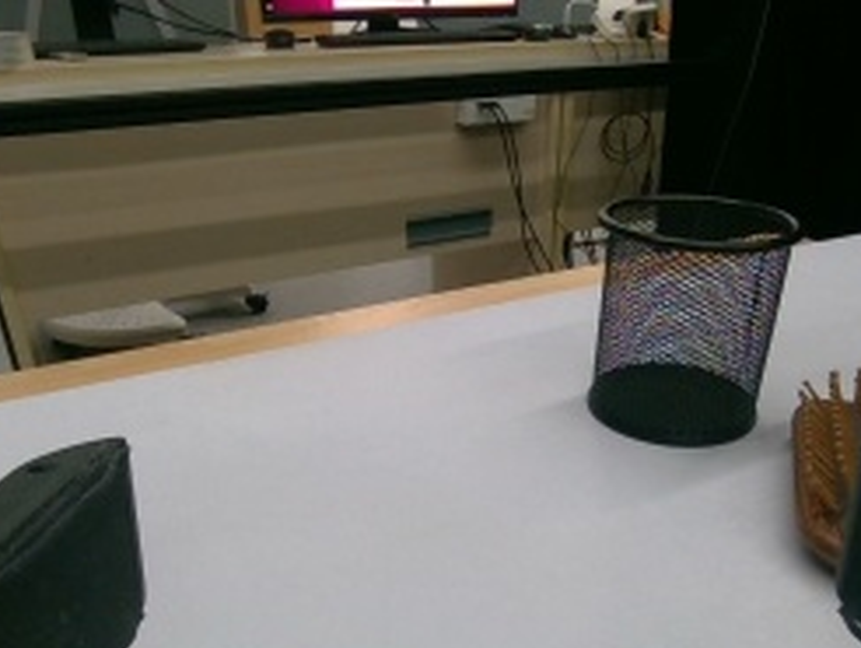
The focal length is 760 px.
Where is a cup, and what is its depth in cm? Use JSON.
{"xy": [694, 246], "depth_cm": 31.3}
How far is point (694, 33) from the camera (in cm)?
139.8
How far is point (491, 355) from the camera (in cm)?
45.7
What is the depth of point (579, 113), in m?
1.68
